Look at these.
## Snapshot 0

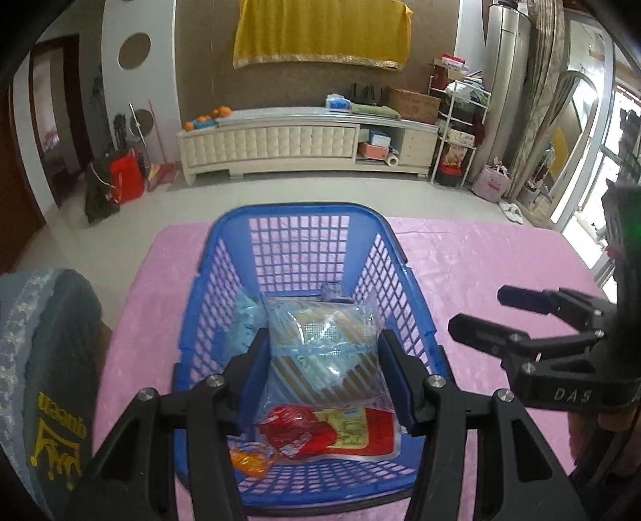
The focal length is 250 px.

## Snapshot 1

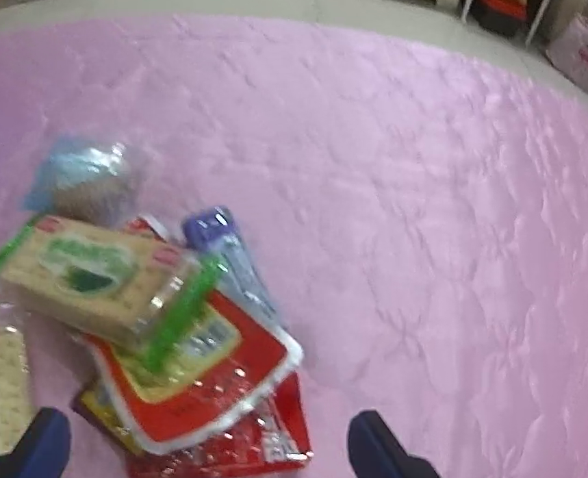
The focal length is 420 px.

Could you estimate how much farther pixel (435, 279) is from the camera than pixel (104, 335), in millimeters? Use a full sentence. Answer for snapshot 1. The front-to-back separation from pixel (104, 335) back to pixel (435, 279) is 65 mm.
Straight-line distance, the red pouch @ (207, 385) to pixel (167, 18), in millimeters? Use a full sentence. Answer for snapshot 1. The red pouch @ (207, 385) and pixel (167, 18) sit about 352 mm from each other.
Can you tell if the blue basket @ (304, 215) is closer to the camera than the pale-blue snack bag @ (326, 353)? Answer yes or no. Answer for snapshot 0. No.
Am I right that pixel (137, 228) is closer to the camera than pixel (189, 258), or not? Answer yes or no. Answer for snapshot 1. No.
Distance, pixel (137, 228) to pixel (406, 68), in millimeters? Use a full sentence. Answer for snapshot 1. Between pixel (137, 228) and pixel (406, 68), the distance is 270 mm.
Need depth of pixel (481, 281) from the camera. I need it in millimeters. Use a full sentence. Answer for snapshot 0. Pixel (481, 281) is at a depth of 371 mm.
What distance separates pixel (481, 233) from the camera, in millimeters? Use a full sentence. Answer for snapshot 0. From where the picture was taken, pixel (481, 233) is about 471 mm away.
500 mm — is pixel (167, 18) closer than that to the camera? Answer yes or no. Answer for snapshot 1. Yes.
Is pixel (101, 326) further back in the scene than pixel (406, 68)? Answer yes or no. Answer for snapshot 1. No.
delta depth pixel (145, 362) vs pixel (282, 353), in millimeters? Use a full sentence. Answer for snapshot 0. The difference in camera distance, pixel (145, 362) minus pixel (282, 353), is 129 mm.
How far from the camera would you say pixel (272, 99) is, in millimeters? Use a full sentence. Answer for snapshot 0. Pixel (272, 99) has a depth from the camera of 1377 mm.
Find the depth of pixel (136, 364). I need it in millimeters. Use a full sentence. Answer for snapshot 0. Seen from the camera, pixel (136, 364) lies at a depth of 232 mm.
